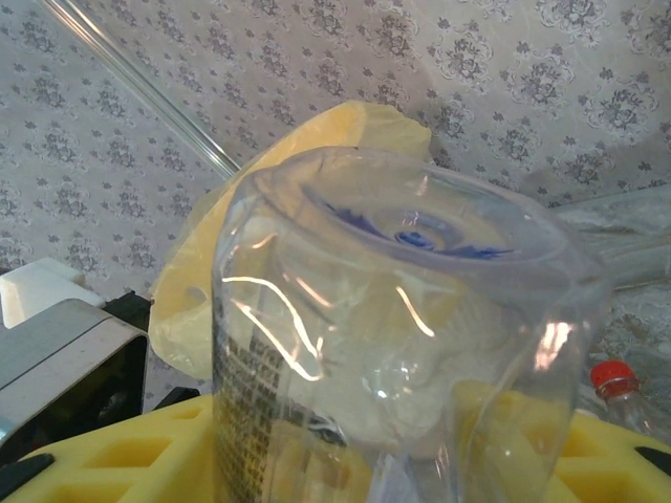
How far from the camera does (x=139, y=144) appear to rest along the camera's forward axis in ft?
2.301

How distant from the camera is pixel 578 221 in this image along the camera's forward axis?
0.499m

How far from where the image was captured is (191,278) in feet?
1.416

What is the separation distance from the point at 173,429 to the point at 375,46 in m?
0.511

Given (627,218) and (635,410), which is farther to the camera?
(627,218)

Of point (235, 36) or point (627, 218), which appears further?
point (235, 36)

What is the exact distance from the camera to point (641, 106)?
419 mm

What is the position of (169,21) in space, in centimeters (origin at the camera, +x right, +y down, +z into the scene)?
(-24.7, -34.1, 59.9)

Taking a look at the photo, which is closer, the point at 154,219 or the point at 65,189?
the point at 65,189

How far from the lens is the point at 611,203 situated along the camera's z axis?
0.483 metres

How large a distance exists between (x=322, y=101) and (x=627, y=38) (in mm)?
363

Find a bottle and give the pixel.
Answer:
(409,304)

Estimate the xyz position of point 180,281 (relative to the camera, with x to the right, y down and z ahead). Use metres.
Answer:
(-0.161, 0.030, 0.422)

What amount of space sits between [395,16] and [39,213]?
0.561 meters

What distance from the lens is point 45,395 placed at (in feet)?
0.292

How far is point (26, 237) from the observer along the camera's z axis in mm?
580

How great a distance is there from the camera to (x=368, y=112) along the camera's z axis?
31.7 cm

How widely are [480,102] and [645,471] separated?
19.69 inches
